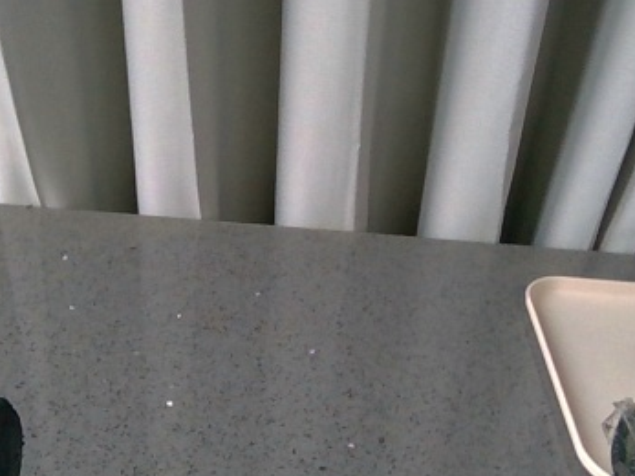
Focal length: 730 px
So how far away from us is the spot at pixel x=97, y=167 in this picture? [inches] ~27.2 in
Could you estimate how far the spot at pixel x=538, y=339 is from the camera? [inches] ~21.1 in
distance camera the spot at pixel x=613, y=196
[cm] ~65.5 cm
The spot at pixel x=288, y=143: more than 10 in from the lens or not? yes
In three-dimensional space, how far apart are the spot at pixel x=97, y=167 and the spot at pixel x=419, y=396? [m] ~0.390 m
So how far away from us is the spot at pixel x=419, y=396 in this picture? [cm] ~48.0 cm
